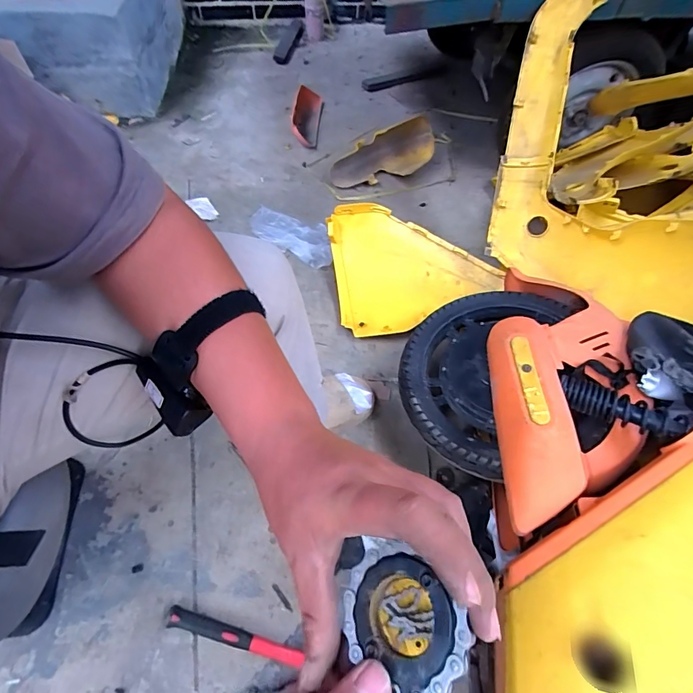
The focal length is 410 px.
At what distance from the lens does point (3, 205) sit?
232mm

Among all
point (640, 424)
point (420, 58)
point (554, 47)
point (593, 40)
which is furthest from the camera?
point (420, 58)

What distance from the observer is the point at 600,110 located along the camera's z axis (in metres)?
1.156

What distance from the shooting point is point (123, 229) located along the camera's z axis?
0.286 metres

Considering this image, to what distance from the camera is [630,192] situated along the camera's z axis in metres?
1.021

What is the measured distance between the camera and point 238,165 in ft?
4.132

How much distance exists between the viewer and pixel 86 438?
1.371 feet

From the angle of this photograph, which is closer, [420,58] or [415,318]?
[415,318]

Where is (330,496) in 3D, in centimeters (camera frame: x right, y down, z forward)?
(-0.9, 8.0, 22.5)

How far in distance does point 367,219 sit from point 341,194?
284 mm

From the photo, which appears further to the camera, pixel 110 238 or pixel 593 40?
pixel 593 40

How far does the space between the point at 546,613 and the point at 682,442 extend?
27.9 cm

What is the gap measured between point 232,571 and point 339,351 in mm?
475

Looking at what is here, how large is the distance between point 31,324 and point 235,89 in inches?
57.43

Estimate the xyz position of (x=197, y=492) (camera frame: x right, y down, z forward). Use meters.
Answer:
(-0.277, 0.269, 0.785)

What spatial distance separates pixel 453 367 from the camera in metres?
0.798

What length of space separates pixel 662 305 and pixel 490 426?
415mm

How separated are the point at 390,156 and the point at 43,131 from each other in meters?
1.154

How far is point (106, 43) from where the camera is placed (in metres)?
1.238

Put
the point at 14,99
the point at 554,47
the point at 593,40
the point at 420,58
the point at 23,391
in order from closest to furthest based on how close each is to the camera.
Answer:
the point at 14,99 < the point at 23,391 < the point at 554,47 < the point at 593,40 < the point at 420,58

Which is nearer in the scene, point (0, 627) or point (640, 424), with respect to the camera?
point (0, 627)

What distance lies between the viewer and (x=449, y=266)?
3.171 ft

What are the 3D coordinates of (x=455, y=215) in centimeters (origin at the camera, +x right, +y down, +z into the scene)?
(34.1, -40.9, 125.5)
